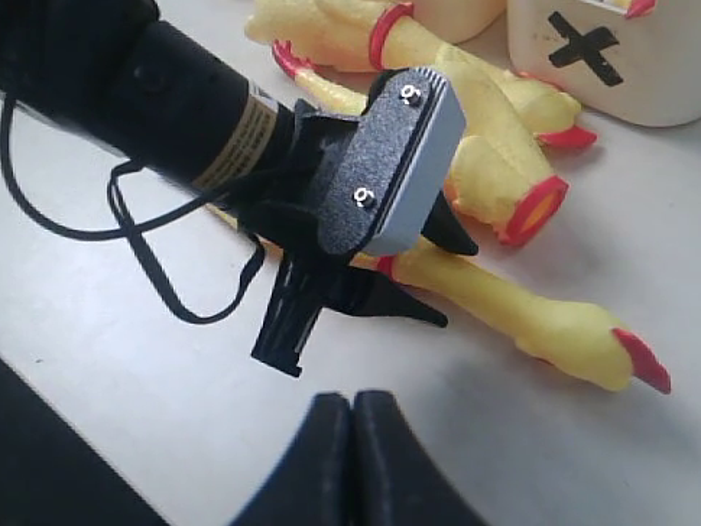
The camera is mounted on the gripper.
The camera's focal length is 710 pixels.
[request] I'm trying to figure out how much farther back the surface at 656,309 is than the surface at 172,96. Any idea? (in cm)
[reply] 15.0 centimeters.
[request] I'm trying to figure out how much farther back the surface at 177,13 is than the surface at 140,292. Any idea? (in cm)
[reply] 17.7 centimeters.
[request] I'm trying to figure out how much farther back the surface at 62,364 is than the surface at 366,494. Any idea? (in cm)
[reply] 35.9 centimeters.
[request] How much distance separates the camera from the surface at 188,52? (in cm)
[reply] 26.7 centimeters.
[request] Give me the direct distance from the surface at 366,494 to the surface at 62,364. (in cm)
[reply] 40.3 centimeters.
